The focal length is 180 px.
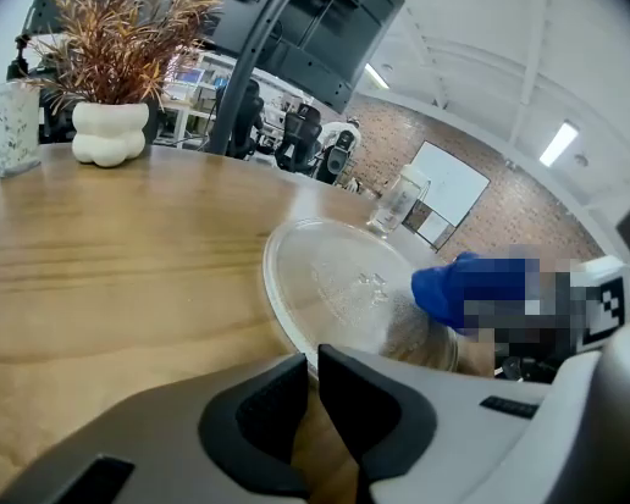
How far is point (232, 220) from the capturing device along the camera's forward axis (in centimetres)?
19.2

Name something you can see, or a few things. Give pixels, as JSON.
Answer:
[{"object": "ceiling strip light", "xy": [559, 142]}]

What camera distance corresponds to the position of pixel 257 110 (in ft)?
5.10

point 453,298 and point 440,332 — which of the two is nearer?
point 453,298

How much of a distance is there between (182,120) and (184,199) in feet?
8.07

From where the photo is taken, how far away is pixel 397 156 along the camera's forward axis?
3.56 meters

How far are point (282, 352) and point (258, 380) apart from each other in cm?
4.2

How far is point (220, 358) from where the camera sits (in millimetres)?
86

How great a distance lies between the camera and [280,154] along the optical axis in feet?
7.21

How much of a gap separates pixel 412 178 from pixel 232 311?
41.5cm

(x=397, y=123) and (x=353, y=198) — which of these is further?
(x=397, y=123)

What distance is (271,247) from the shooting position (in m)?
0.18

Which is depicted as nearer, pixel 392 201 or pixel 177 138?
pixel 392 201

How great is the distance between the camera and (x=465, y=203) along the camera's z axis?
7.742 feet

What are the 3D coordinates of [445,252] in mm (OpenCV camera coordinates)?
(2514, -26, 3162)

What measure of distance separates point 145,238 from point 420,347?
0.877ft

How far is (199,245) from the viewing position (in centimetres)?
14.2

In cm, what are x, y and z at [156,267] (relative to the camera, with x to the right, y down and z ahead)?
(-11.2, 1.0, 10.6)
